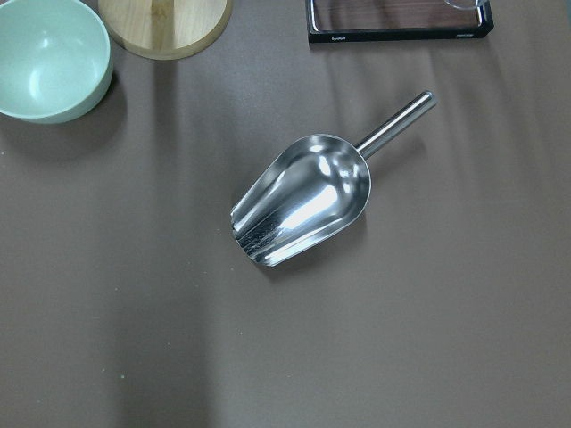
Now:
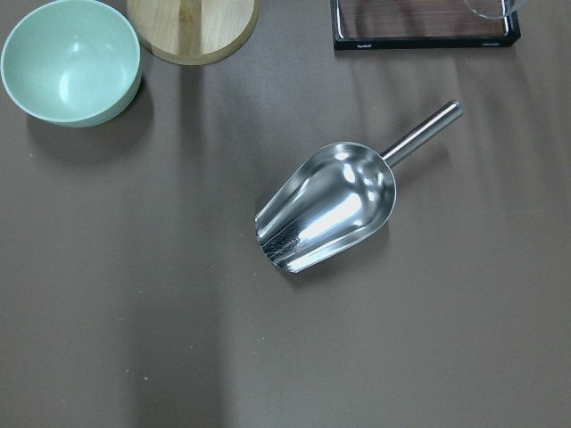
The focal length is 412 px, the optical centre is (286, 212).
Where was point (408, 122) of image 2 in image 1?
[383, 114]
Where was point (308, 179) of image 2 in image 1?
[283, 172]
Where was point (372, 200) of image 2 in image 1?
[348, 192]
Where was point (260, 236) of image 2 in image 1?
[236, 230]
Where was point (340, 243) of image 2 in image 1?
[316, 236]
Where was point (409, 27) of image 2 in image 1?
[384, 19]
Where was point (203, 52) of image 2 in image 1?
[177, 46]
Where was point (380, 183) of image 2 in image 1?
[355, 175]
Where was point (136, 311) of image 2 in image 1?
[111, 309]
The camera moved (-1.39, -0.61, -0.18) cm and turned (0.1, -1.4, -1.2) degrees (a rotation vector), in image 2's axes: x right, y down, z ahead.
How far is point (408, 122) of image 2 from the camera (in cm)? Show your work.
Same point in image 1: (383, 114)
Lens distortion: small
Without the rotation = (383, 114) rotated by (-0.1, 1.4, 1.2) degrees = (396, 116)
Parallax in x = 396 − 408 = -12 px
Pixels from centre = 396 − 286 = 110 px
Depth = (focal length × move right − pixels from centre × move ahead) ÷ parallax = (412 × (-1.39) − 110 × (-0.18)) ÷ (-12) = (-572.68 − (-19.8)) ÷ (-12) = -552.88 ÷ (-12) = 46.1 cm
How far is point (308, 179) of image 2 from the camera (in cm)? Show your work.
Same point in image 1: (283, 172)
Lens distortion: small
Without the rotation = (283, 172) rotated by (-0.1, 1.4, 1.2) degrees = (294, 173)
Parallax in x = 294 − 308 = -14 px
Pixels from centre = 294 − 286 = 8 px
Depth = (focal length × move right − pixels from centre × move ahead) ÷ parallax = (412 × (-1.39) − 8 × (-0.18)) ÷ (-14) = (-572.68 − (-1.44)) ÷ (-14) = -571.24 ÷ (-14) = 40.8 cm
